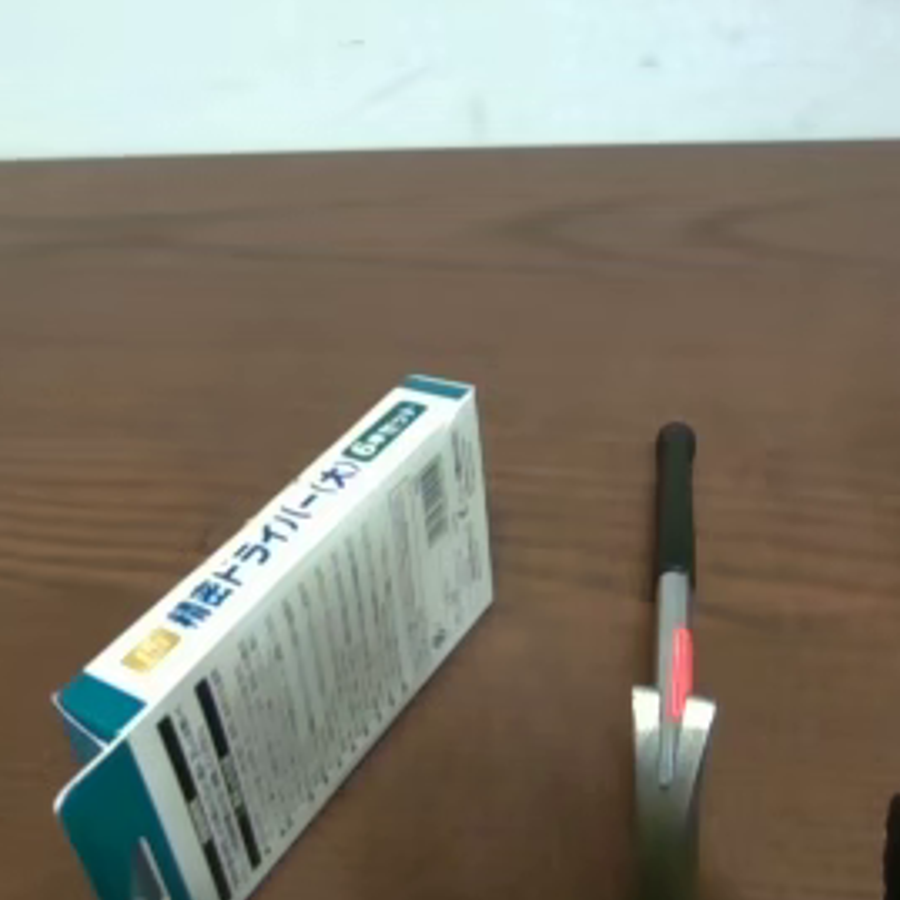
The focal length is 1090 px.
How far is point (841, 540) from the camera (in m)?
0.338
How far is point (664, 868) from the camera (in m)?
0.236
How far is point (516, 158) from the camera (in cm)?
58.6
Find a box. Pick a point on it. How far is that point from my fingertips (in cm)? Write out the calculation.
Where the fingertips would meet: at (335, 841), depth ≈ 9.5 cm
Box: at (229, 707), depth ≈ 23.0 cm
Forward = object depth - fingertip depth = 23.0 - 9.5 = 13.5 cm
Right of the fingertips ≈ -2.4 cm
Down from the fingertips ≈ 1.9 cm
Straight-line distance = √(forward² + right² + down²) = √(13.5² + (-2.4)² + 1.9²) = 13.8 cm
